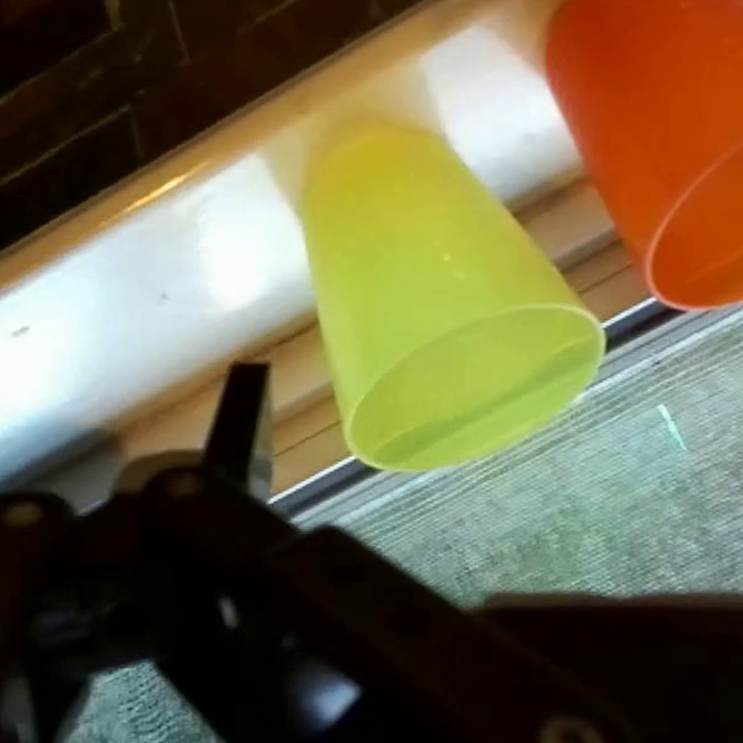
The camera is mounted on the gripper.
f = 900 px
the green cup near 397,240 max extent (meters): 0.102
camera depth of the green cup near 397,240 (meters): 0.251
the green cup near 397,240 measured width (meters): 0.066
